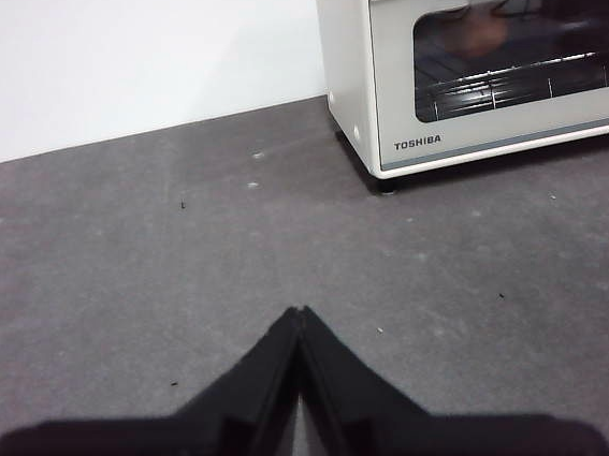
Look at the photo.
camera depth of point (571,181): 43.1 cm
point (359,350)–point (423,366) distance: 4.0 cm
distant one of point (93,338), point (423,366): point (93,338)
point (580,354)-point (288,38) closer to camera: point (580,354)
